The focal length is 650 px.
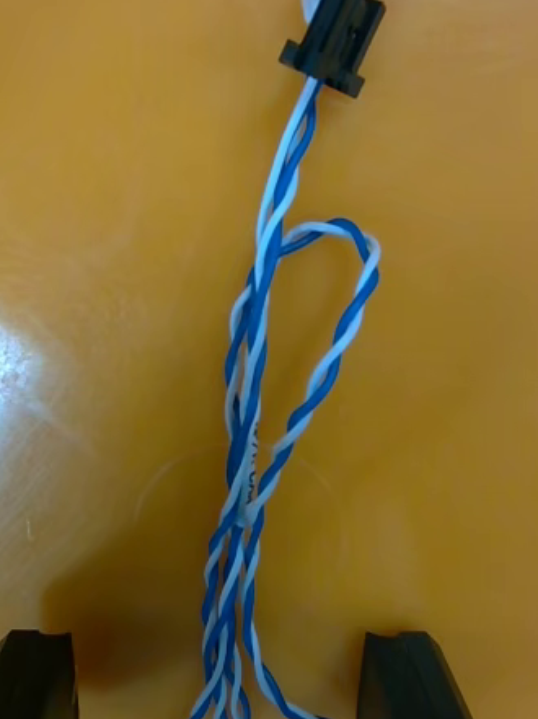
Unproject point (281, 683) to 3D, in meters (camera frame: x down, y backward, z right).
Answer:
(0.053, -0.108, 0.002)

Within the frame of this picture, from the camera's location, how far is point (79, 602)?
103 millimetres

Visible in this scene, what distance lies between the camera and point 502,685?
4.22 inches

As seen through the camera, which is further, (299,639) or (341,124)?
(299,639)

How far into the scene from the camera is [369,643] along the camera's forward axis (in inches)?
4.02

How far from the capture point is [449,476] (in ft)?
0.32

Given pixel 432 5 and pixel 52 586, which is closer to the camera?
pixel 432 5

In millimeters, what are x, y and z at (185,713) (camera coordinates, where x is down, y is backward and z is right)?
(60, -110, -14)

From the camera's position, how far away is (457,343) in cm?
9.0

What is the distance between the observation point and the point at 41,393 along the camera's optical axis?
92 millimetres

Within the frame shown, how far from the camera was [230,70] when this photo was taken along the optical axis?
0.260 feet

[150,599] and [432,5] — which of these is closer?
[432,5]

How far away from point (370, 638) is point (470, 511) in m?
0.03

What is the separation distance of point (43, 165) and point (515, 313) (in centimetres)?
6.6

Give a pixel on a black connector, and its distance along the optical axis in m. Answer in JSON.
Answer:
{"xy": [333, 33], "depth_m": 0.069}

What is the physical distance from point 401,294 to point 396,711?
0.06 metres

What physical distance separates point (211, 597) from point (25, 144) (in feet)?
0.24

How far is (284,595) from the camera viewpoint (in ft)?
0.34
